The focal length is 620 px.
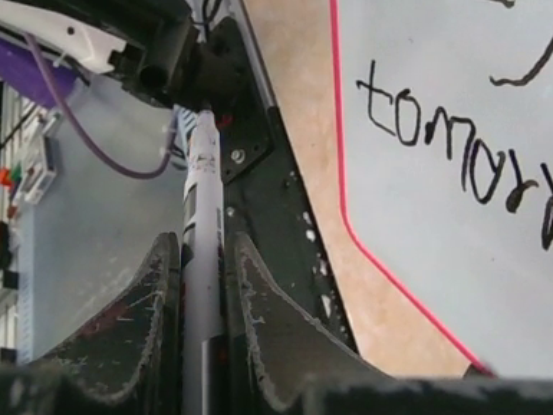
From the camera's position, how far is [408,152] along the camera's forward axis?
0.34 metres

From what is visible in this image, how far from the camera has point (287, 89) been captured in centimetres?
58.7

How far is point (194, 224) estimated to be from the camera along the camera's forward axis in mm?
142

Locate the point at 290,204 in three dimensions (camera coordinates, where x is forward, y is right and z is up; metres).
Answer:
(0.543, 0.012, 0.003)

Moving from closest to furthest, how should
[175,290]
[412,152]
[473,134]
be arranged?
[175,290], [473,134], [412,152]

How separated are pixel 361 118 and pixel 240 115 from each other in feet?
0.90

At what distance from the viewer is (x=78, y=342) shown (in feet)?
0.26

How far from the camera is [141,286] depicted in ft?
0.33

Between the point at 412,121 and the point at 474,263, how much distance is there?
0.08 m

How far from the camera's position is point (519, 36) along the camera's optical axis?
0.24m

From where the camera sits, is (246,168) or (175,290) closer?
(175,290)

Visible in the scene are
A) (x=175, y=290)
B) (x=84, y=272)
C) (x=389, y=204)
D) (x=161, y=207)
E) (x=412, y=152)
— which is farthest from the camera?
(x=84, y=272)

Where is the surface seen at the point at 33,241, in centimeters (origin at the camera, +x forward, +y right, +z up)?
(89.6, -35.9, -5.1)

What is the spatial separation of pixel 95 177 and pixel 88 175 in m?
0.02

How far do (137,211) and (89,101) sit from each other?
0.885 ft

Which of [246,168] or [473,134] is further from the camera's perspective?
[246,168]

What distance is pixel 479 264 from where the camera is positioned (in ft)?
1.06

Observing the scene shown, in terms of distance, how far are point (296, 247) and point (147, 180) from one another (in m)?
0.26

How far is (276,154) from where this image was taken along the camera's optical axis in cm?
57.4

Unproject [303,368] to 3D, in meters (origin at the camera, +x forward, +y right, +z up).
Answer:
(0.074, 0.003, -0.018)

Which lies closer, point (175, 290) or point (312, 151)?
point (175, 290)

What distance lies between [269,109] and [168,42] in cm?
38.8

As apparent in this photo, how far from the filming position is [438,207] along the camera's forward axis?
1.098ft
